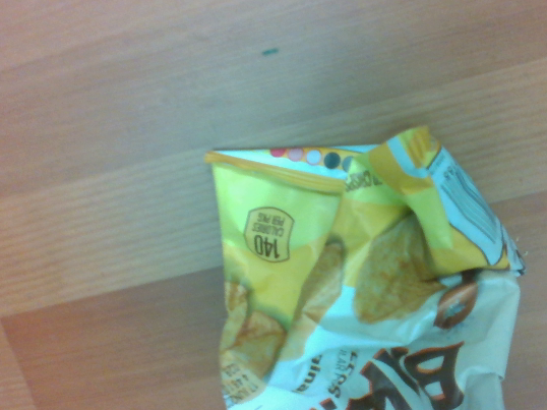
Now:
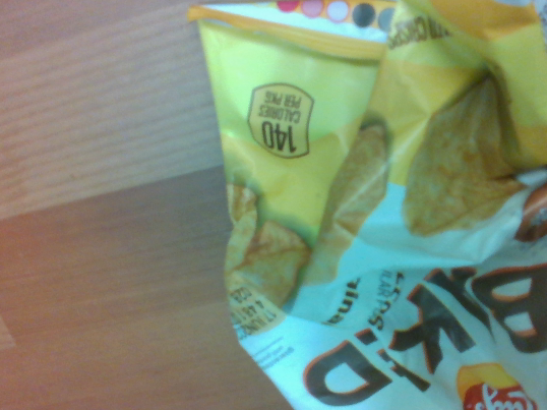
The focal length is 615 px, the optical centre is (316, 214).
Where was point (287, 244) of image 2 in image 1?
[269, 329]
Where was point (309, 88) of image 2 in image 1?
[291, 211]
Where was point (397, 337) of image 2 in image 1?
[351, 404]
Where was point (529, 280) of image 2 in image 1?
[442, 357]
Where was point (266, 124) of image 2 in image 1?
[258, 237]
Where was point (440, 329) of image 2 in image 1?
[386, 398]
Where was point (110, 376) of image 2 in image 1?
out of view
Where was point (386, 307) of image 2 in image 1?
[343, 379]
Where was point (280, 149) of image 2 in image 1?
[267, 255]
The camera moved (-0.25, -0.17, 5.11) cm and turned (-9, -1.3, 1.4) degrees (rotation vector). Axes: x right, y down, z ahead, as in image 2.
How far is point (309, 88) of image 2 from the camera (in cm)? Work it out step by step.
In image 1: (291, 211)
Lens distortion: small
Corrected for the turn = (291, 211) rotated by (9, 1.3, -1.4) degrees = (303, 114)
Shift in y = 114 - 88 = 26 px
Pixels from centre = 114 - 214 = -100 px
Depth = (focal length * move down - pixels from centre * move ahead) / shift = (615 * (-0.17) - (-100) * 5.11) / 26 = (-104.55 - (-511)) / 26 = 406.45 / 26 = 15.6 cm
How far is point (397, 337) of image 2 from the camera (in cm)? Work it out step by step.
In image 1: (351, 404)
Lens distortion: small
Corrected for the turn = (351, 404) rotated by (9, 1.3, -1.4) degrees = (367, 301)
Shift in y = 301 - 337 = -36 px
Pixels from centre = 301 - 214 = 87 px
Depth = (focal length * move down - pixels from centre * move ahead) / shift = (615 * (-0.17) - 87 * 5.11) / (-36) = (-104.55 - 444.57) / (-36) = -549.12 / (-36) = 15.3 cm
